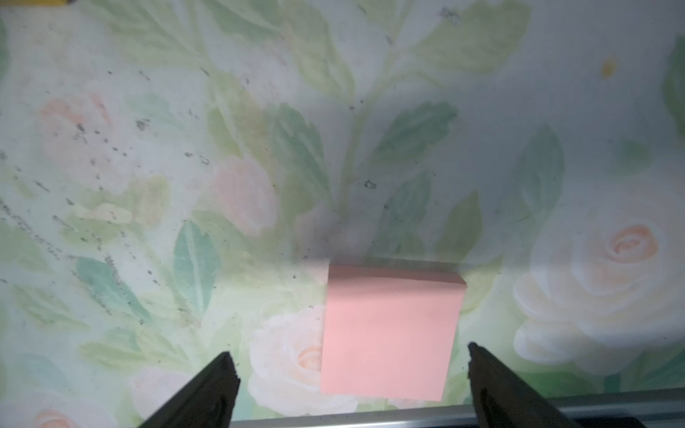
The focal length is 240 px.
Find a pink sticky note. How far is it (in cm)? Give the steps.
Pixel: (391, 317)
Endpoints: (324, 328), (453, 337)
Span in pixels = √((453 − 324)² + (337 − 328)²) = 129 px
True span ≈ 7.6 cm
Depth = focal length × true span ÷ span in pixels = 240 × 7.6 ÷ 129 = 14.1 cm
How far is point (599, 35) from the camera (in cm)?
11.3
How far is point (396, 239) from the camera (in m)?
0.137
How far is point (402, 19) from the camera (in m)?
0.109
